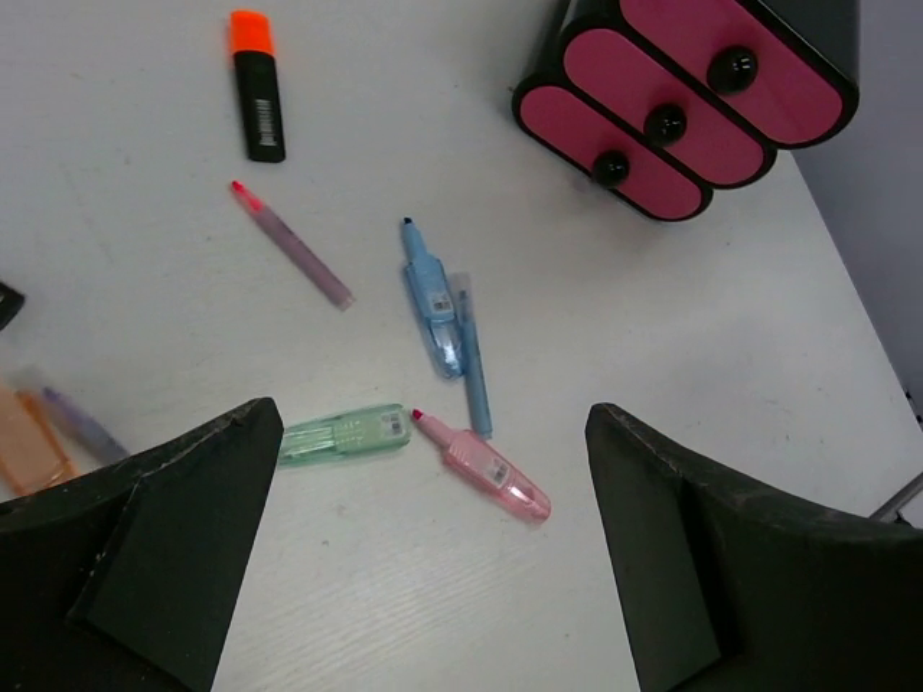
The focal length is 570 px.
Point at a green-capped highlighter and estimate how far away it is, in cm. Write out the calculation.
Position in the image: (377, 428)
Edge pixels: (339, 413), (346, 457)
Size in the image = √((346 − 339)² + (457 − 413)²) = 45 px
Actual size ≈ 2.7 cm
Depth = focal length × actual size / size in the image = 570 × 2.7 / 45 = 34.2 cm
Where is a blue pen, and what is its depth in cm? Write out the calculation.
Position in the image: (424, 273)
Edge pixels: (407, 217), (457, 377)
Size in the image = √((457 − 407)² + (377 − 217)²) = 168 px
Actual size ≈ 11.7 cm
Depth = focal length × actual size / size in the image = 570 × 11.7 / 168 = 39.7 cm
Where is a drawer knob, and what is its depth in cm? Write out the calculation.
Position in the image: (736, 65)
Edge pixels: (717, 55), (748, 86)
Size in the image = √((748 − 717)² + (86 − 55)²) = 44 px
Actual size ≈ 2.8 cm
Depth = focal length × actual size / size in the image = 570 × 2.8 / 44 = 36.3 cm
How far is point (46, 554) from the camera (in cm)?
6.7
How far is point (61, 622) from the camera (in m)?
0.07
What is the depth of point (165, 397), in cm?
30.7
